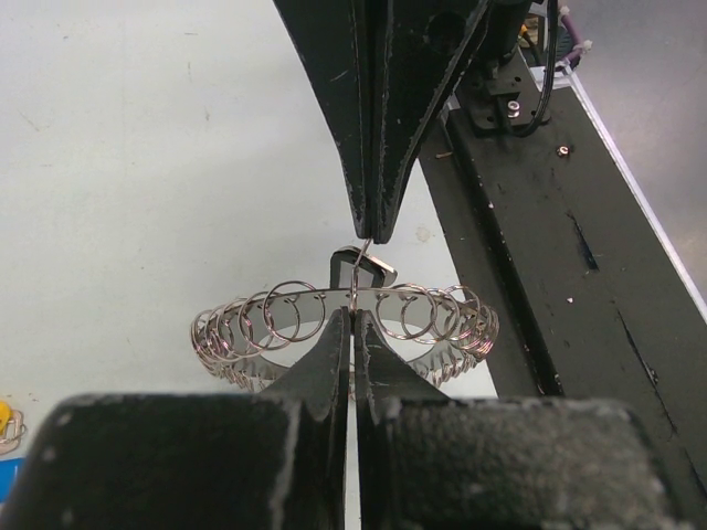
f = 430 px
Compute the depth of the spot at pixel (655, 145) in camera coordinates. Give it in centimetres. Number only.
36.6
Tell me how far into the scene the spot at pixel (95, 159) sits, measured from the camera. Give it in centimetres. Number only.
33.4
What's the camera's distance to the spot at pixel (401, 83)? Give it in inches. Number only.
3.8
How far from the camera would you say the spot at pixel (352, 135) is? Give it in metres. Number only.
0.113
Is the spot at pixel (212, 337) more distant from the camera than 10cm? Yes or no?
Yes.
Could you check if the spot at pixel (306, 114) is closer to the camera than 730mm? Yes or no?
Yes.
